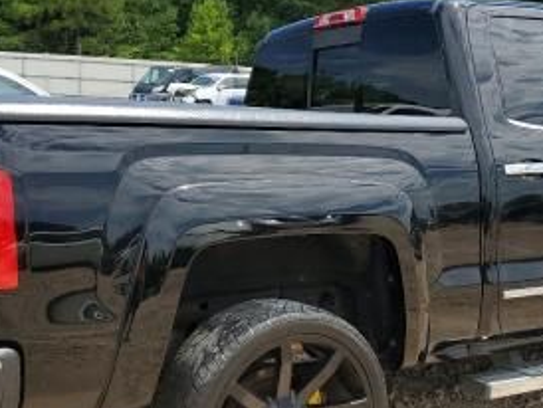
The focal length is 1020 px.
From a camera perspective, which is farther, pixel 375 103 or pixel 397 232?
pixel 375 103

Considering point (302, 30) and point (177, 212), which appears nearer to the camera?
point (177, 212)

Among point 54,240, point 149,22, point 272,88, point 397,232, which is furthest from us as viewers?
point 149,22

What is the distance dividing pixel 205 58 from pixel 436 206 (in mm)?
42584

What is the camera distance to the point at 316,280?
385 cm

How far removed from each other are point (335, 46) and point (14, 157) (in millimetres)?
2069

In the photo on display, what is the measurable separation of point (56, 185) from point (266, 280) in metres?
1.03

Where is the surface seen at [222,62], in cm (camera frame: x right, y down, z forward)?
(-207, -616, 4547)

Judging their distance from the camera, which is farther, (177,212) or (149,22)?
(149,22)

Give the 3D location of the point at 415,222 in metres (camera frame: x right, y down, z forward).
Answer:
(0.52, 0.07, 3.64)

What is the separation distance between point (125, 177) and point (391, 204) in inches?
38.7

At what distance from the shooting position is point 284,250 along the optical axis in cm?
376

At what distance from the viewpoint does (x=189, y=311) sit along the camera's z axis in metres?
3.61

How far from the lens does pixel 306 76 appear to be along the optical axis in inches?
191

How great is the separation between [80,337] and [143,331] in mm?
198

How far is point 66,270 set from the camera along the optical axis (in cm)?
302

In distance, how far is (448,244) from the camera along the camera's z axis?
376 centimetres

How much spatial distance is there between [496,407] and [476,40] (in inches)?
73.8

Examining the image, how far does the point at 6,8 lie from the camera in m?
42.9

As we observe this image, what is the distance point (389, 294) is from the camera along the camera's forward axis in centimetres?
387

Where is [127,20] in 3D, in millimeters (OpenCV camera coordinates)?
(-6241, -8012, 46223)

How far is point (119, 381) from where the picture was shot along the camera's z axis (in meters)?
3.20

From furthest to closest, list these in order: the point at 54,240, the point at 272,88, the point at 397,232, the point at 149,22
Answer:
the point at 149,22
the point at 272,88
the point at 397,232
the point at 54,240
